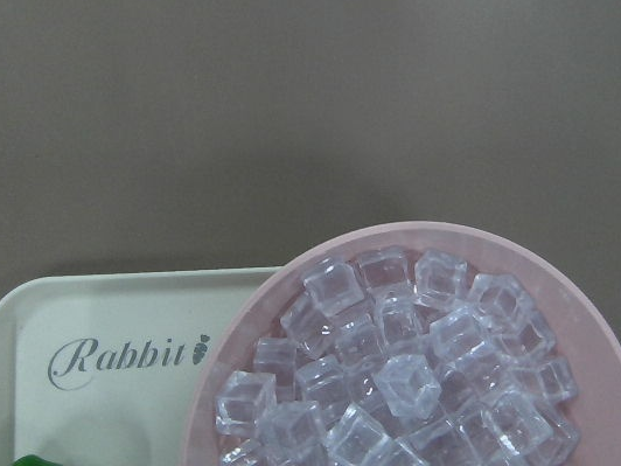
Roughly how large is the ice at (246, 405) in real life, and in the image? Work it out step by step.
Physical size ≈ 2.8 cm
Edges: (246, 373), (246, 437)
Size in pixels = 437 − 373 = 64 px
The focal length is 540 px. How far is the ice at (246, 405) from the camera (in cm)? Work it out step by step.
Depth = focal length × physical size / size in pixels = 540 × 2.8 / 64 = 23.6 cm
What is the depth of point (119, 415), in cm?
30.2
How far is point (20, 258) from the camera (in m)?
0.306
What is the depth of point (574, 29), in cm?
36.4
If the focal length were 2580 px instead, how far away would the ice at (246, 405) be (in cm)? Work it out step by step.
Depth = focal length × physical size / size in pixels = 2580 × 2.8 / 64 = 112.9 cm
